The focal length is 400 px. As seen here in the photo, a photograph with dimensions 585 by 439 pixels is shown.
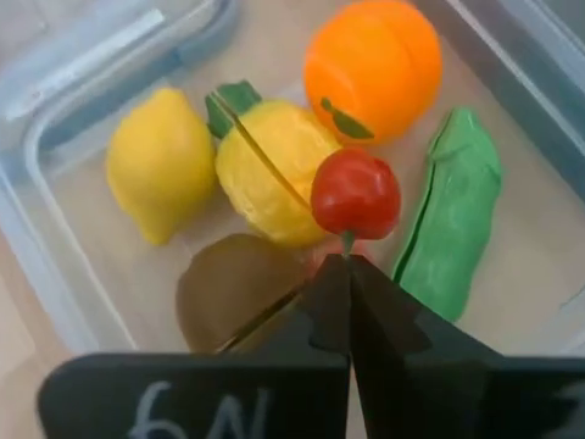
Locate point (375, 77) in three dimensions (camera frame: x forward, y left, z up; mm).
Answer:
(140, -30, 51)

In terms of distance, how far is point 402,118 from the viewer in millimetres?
146

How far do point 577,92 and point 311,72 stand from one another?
0.089m

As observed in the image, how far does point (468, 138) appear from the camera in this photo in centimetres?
14.6

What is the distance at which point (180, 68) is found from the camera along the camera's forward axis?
0.197 meters

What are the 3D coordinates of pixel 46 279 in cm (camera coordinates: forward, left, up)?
(11.5, 7.0, -1.7)

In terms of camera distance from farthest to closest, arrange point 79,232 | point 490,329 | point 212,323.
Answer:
point 79,232 → point 490,329 → point 212,323

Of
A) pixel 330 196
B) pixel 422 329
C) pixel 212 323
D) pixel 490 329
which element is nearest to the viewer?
pixel 422 329

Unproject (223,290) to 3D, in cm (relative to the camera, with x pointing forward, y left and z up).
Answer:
(13.2, 2.3, -2.4)

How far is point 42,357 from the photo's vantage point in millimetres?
181

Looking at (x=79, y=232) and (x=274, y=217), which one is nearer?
(x=274, y=217)

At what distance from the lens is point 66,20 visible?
205 millimetres

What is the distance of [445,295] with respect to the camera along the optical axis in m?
0.142

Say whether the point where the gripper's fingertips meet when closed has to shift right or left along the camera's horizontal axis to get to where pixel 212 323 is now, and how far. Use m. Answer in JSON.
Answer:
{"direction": "left", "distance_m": 0.040}

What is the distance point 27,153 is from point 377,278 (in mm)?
119

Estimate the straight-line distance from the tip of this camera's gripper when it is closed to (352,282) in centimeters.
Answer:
2.0

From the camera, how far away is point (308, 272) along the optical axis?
136 mm

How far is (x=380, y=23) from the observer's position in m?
0.140

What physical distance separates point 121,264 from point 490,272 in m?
0.166

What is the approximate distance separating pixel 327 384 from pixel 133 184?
5.25 inches

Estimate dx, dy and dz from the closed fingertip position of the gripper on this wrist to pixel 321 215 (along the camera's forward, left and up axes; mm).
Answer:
(2, 6, 19)

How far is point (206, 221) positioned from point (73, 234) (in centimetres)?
6.5

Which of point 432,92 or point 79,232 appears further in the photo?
point 79,232

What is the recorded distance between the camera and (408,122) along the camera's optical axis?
15.0 centimetres

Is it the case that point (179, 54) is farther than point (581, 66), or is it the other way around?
point (179, 54)

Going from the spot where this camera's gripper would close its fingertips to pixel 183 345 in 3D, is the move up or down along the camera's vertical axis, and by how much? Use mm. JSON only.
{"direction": "down", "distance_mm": 38}

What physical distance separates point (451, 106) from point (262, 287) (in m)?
0.125
